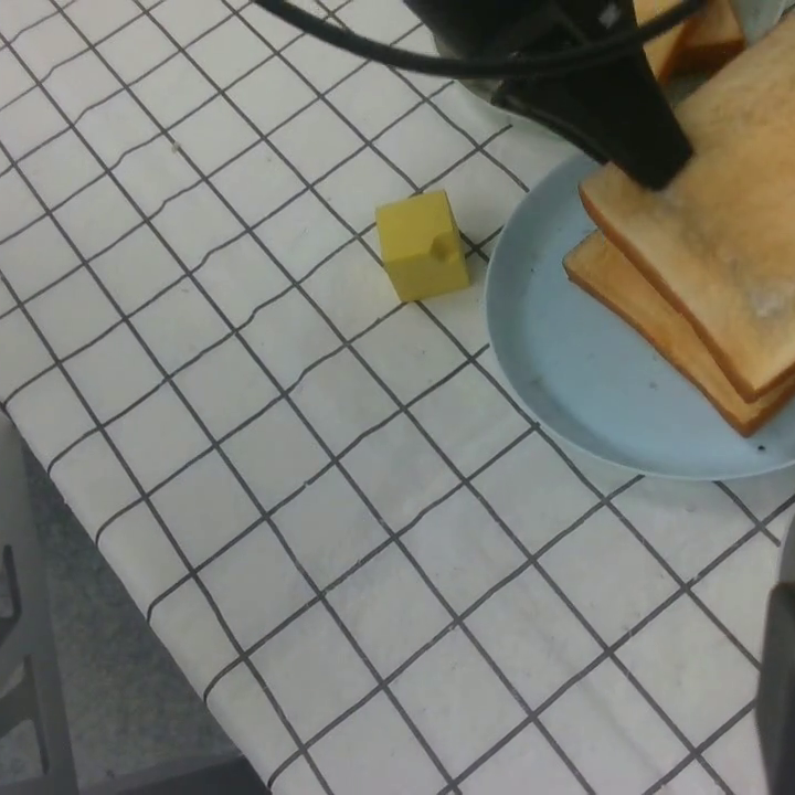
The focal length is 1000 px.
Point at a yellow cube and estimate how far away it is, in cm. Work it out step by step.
Position in the image: (422, 252)
Endpoints: (408, 199), (433, 295)
Size in the image = √((433 − 408)² + (295 − 199)²) = 99 px
Real size ≈ 4.6 cm
Distance = focal length × real size ÷ size in the image = 1000 × 4.6 ÷ 99 = 46.5 cm
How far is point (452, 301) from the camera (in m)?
0.48
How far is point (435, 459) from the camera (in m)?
0.45
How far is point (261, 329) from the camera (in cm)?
49.9
